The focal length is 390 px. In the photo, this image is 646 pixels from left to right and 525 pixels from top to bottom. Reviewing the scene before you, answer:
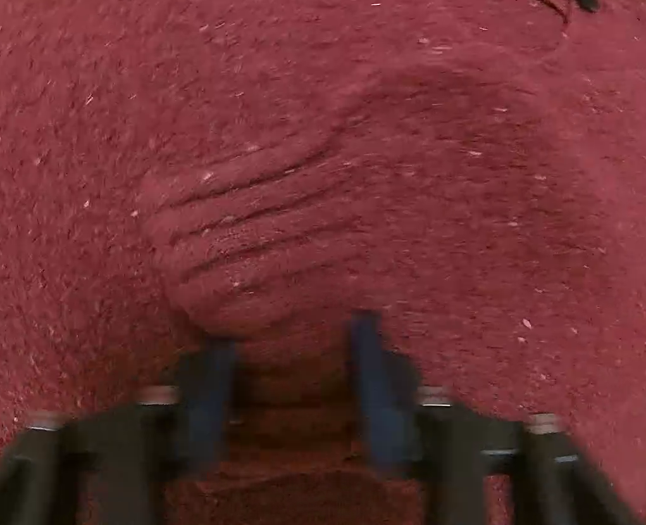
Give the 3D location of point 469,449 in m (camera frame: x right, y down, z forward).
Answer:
(0.028, 0.036, 0.064)

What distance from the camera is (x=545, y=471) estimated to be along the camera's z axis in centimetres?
5.8

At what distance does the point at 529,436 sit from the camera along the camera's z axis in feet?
0.220

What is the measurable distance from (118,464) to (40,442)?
0.019 metres

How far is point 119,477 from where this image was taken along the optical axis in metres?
0.052

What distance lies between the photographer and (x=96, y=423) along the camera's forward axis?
6.2 cm

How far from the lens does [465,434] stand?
0.067 meters

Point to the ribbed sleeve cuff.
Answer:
(252, 224)

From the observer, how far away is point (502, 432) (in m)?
0.069

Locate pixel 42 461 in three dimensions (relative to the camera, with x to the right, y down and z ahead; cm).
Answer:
(-5.0, 3.9, 5.1)

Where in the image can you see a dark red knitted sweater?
(226, 78)

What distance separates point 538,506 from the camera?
0.169ft

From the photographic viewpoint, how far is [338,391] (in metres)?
0.098
